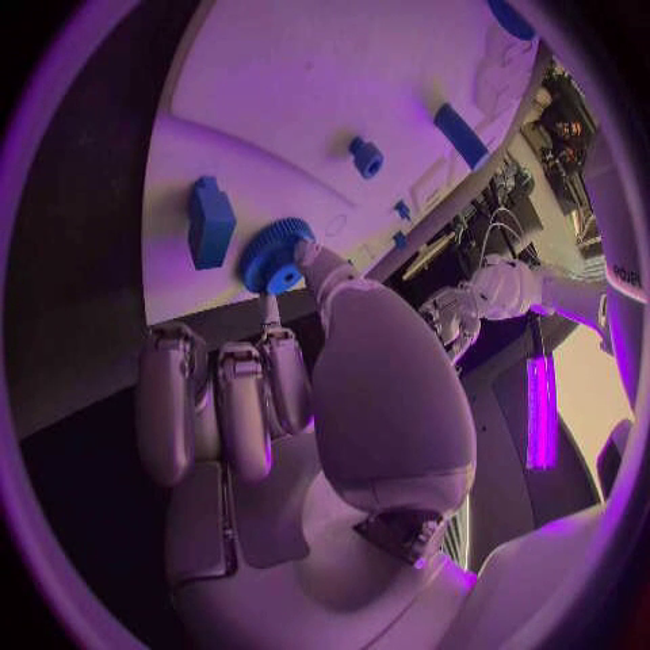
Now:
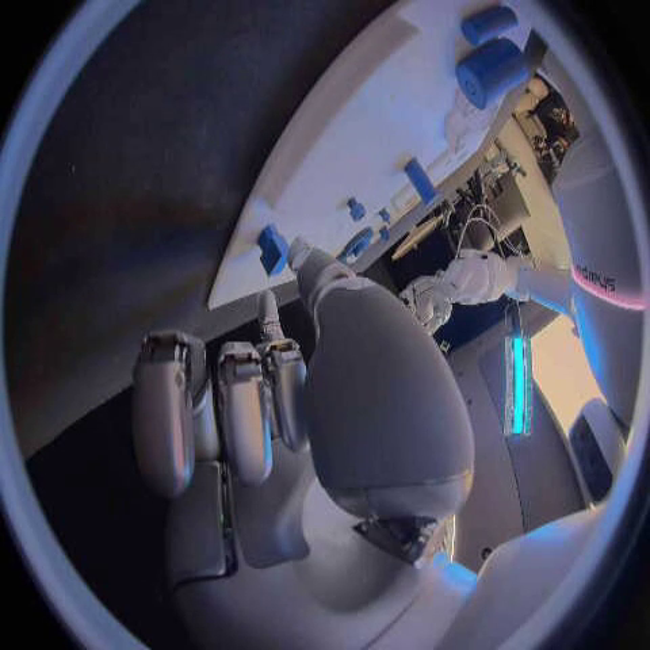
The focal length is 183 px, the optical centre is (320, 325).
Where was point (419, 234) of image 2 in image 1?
[429, 254]
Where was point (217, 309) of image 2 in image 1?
[169, 325]
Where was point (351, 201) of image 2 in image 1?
[355, 142]
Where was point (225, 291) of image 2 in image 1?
[167, 300]
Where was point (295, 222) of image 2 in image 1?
[260, 182]
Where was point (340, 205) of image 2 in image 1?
[335, 146]
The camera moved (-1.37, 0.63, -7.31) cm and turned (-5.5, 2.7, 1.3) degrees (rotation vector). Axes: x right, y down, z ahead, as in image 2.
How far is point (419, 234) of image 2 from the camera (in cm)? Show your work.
Match in image 1: (429, 254)
Lens distortion: too large to triangulate
Depth by eye ~ 142.5 cm
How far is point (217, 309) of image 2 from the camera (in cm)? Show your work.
Match in image 1: (169, 325)
Lens distortion: too large to triangulate
Depth by eye ~ 18.7 cm
